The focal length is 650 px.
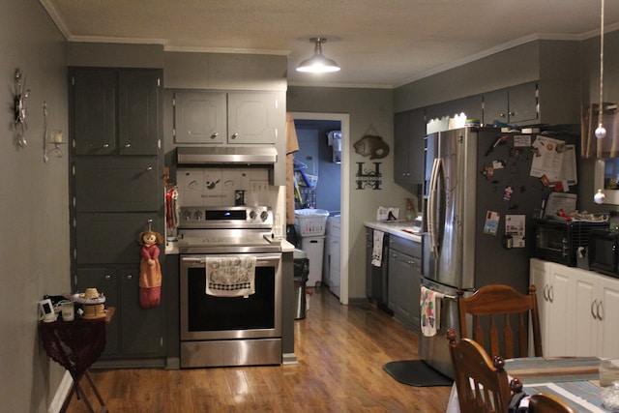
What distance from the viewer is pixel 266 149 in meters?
5.25

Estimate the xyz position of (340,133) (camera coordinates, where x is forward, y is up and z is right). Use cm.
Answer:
(780, 87, 38)

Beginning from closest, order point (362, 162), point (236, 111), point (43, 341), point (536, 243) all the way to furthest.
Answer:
point (43, 341) → point (536, 243) → point (236, 111) → point (362, 162)

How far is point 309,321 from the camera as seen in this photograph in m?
6.33

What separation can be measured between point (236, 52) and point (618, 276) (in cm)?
320

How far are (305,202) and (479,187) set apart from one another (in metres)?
4.53

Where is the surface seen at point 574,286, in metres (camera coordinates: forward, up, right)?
(3.98, -0.49, 1.62)

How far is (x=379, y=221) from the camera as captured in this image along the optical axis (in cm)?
707

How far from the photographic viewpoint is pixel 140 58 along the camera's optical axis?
4.78 meters

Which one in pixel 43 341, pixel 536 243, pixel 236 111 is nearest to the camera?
pixel 43 341

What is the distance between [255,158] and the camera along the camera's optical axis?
5156 millimetres

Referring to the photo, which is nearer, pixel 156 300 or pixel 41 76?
pixel 41 76

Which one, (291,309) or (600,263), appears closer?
(600,263)

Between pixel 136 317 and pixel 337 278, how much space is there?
302 centimetres

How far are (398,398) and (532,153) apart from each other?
1.87 m

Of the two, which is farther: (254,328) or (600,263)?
(254,328)

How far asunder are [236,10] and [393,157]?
3.58 metres

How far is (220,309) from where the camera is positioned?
4.91 meters

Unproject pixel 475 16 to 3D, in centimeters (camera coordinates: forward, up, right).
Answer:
(401, 116, 102)

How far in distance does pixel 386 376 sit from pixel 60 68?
310 centimetres

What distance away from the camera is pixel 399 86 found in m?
6.95

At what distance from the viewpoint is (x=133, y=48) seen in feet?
15.7

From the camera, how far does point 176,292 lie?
4.86m
